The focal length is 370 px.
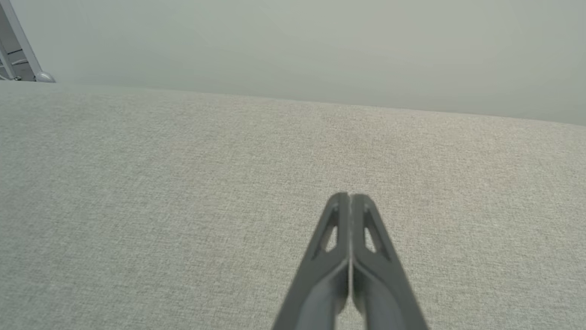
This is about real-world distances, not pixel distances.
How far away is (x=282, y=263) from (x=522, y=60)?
1.681ft

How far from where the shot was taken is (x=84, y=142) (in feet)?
1.283

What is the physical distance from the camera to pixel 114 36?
0.747 meters

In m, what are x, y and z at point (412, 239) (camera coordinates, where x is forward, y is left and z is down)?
(0.270, -0.091, 0.057)

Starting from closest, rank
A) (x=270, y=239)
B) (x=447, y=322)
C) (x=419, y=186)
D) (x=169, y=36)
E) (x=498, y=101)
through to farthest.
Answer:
1. (x=447, y=322)
2. (x=270, y=239)
3. (x=419, y=186)
4. (x=498, y=101)
5. (x=169, y=36)

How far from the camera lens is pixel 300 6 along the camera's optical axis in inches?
23.47

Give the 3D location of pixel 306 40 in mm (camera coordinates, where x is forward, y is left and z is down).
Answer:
(627, -23, -211)

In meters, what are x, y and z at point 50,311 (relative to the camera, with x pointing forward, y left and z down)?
(0.243, 0.151, 0.092)

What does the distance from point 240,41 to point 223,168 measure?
0.394m

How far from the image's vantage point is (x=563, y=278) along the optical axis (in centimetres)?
23.5

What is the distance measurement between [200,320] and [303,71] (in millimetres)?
512

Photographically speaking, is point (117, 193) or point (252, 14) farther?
point (252, 14)

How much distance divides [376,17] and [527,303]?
47.4cm

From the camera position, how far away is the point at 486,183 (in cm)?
32.1

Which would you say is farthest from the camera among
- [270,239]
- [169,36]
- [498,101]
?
[169,36]

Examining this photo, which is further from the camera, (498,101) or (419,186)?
(498,101)

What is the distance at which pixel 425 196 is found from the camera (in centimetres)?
30.7

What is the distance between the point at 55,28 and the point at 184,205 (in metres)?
0.680

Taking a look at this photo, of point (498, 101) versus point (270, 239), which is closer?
point (270, 239)

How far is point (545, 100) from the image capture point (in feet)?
1.830

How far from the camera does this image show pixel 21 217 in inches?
12.14

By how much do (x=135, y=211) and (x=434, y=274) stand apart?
234 mm

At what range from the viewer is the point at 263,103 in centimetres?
47.2
